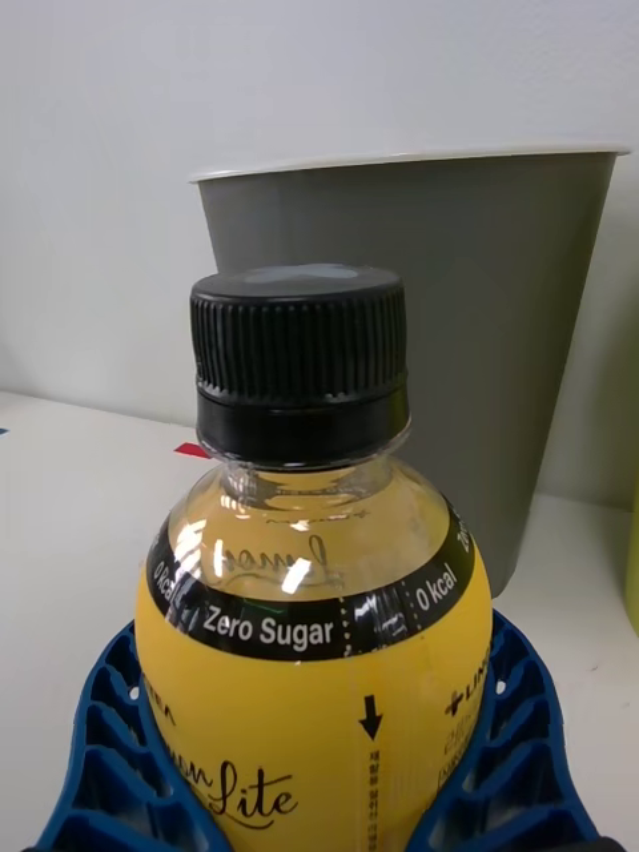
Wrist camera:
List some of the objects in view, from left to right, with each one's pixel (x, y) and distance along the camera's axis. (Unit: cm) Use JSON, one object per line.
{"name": "red tape", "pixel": [191, 449], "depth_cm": 49.6}
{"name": "gray trash bin", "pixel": [491, 253], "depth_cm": 19.0}

